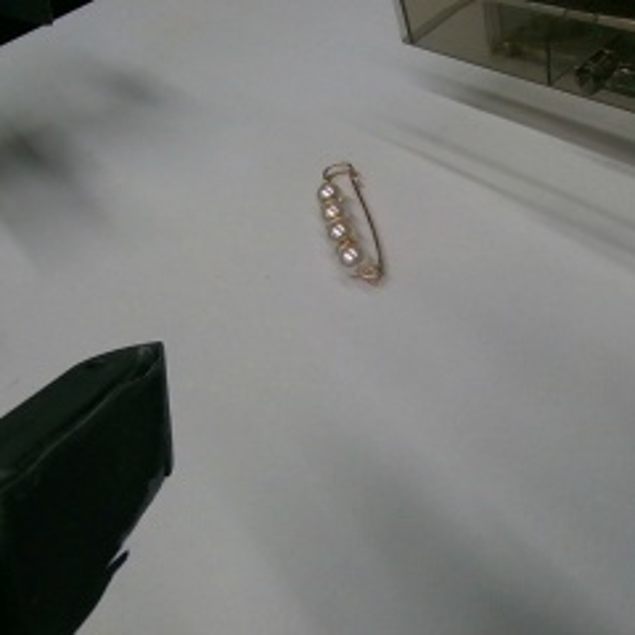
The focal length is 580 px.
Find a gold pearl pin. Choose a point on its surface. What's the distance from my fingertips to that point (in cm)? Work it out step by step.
Where the fingertips would meet: pixel (430, 350), depth ≈ 11.2 cm
Gold pearl pin: pixel (363, 263), depth ≈ 22.3 cm
Ahead = object depth − fingertip depth = 22.3 − 11.2 = 11.1 cm
Right of the fingertips ≈ -1.7 cm
Down from the fingertips ≈ -2.7 cm
Total distance = √(ahead² + right² + down²) = √(11.1² + (-1.7)² + (-2.7)²) = 11.5 cm
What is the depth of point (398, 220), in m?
0.23
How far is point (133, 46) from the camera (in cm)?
42.1
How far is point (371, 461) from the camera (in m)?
0.17
